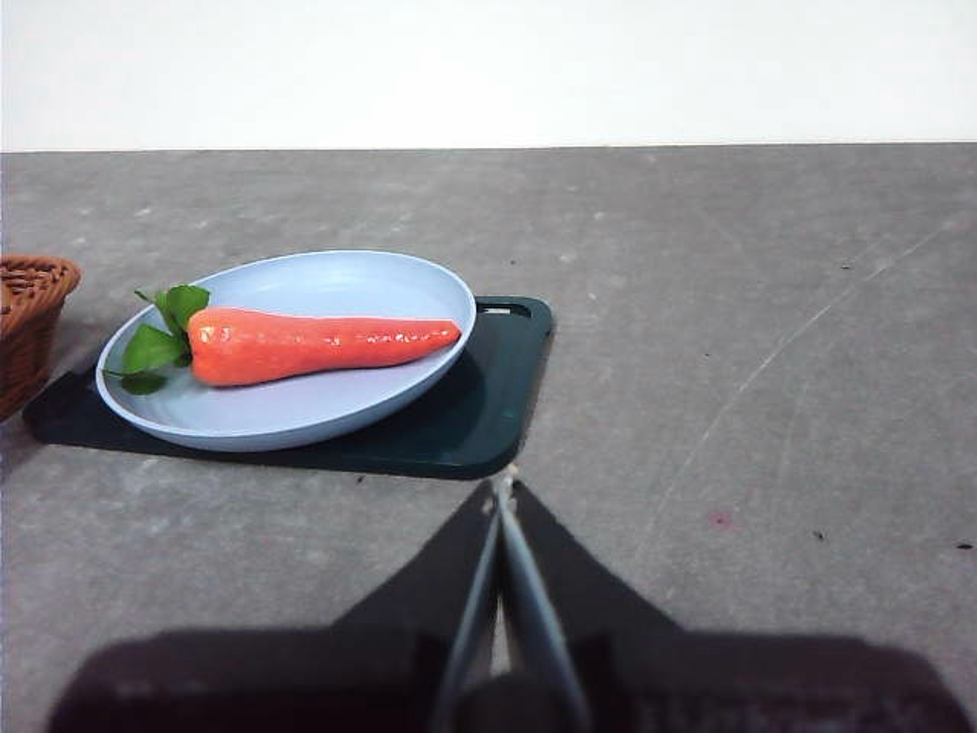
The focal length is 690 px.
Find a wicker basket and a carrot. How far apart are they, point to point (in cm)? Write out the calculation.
Wicker basket: at (35, 289), depth ≈ 36.6 cm
Carrot: at (241, 347), depth ≈ 35.0 cm
Offset across the image ≈ 11.9 cm
Depth offset = 36.6 - 35.0 = 1.6 cm
Total distance = sqrt(offset across the image^2 + depth offset^2) = sqrt(11.9^2 + 1.6^2) = 12.0 cm
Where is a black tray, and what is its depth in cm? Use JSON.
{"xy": [460, 431], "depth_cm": 33.4}
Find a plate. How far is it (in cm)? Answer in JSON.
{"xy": [354, 281], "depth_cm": 45.0}
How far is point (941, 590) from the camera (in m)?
0.250
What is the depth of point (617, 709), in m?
0.054
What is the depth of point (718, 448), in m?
0.321
